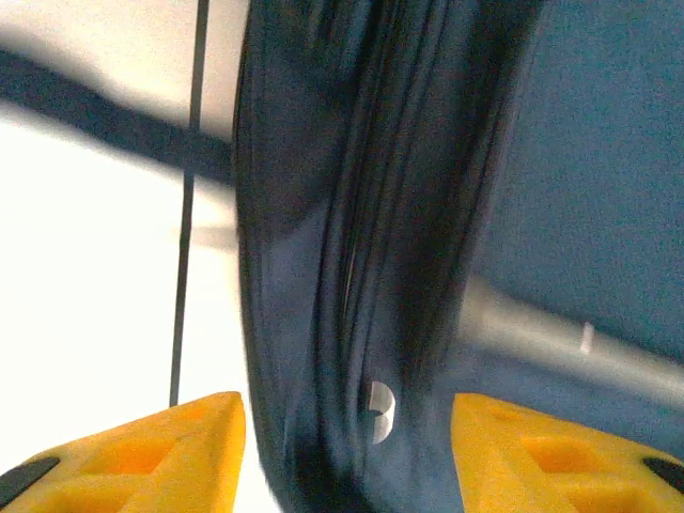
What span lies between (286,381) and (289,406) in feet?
0.034

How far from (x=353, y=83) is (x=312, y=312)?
0.088 m

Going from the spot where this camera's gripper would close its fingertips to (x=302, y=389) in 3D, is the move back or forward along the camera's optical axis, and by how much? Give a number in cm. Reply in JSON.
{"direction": "forward", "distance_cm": 7.4}

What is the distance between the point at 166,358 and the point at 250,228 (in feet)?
0.225

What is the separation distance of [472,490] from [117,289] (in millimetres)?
147

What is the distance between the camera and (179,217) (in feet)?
0.553

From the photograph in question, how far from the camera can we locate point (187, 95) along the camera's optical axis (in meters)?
0.162

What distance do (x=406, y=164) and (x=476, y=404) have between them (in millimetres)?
97

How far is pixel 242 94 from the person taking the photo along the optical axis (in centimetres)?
15.6

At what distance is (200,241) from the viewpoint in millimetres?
172

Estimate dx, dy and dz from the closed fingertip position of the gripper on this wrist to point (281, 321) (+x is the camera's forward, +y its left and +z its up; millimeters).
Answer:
(70, 24, 10)

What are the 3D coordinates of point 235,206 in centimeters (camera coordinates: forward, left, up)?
(17.3, 4.3, 2.1)

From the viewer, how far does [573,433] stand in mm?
72

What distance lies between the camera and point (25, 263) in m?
0.158

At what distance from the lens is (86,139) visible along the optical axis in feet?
0.512

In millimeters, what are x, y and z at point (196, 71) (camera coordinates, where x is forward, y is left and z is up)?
(161, 55, 72)

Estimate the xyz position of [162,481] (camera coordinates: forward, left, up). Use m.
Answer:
(0.058, 0.025, -0.031)

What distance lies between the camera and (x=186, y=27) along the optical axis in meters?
0.158

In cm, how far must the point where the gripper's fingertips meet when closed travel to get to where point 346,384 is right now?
7.4

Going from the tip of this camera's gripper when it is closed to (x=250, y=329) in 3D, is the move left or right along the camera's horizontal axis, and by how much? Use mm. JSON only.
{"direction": "left", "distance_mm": 36}

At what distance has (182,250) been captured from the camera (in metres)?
0.171
